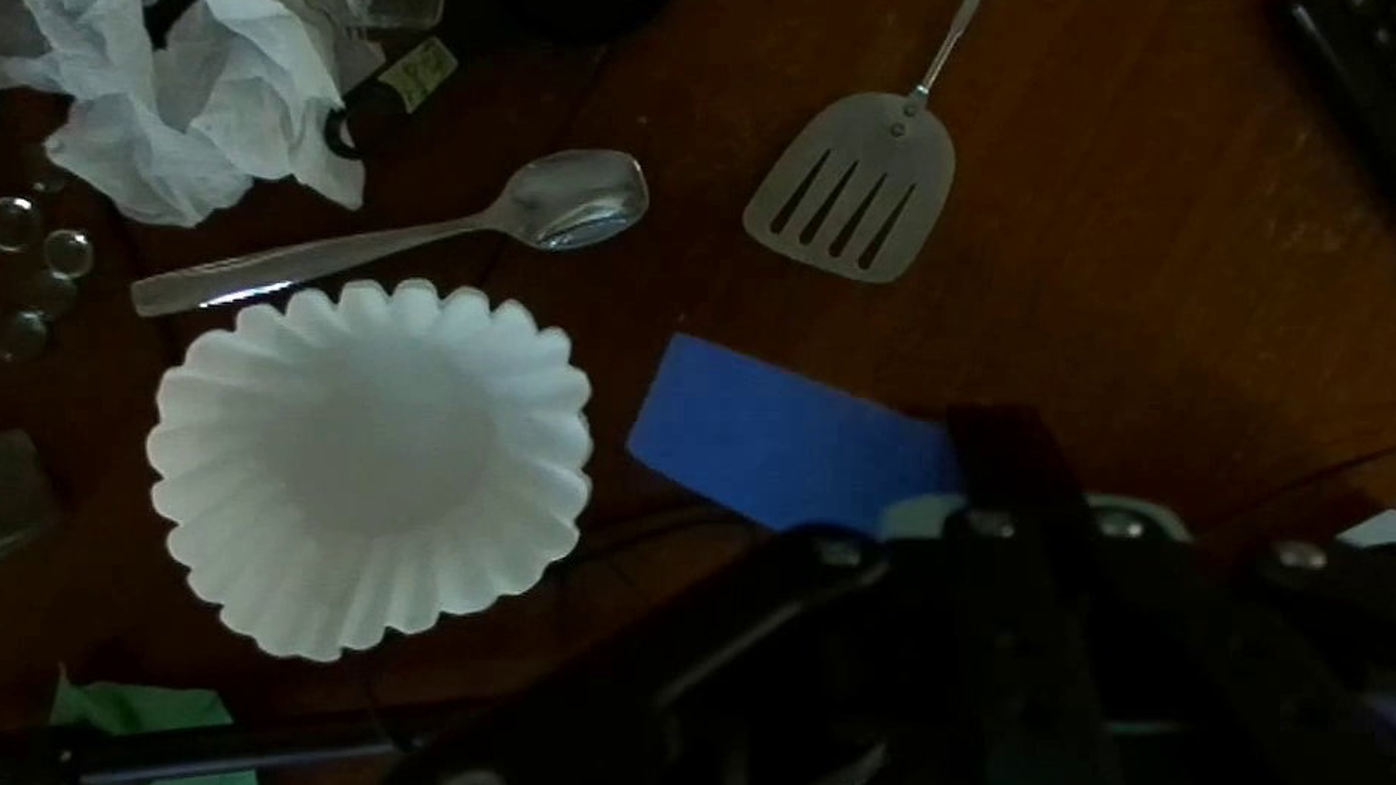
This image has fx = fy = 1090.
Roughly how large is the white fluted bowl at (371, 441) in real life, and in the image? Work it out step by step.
True size: about 15.7 cm
Opposite edges: (172, 521), (589, 387)
Apparent size = sqrt((589 - 172)^2 + (521 - 387)^2) = 438 px
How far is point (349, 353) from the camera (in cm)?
43.0
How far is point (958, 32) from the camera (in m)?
0.468
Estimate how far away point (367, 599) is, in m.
0.432
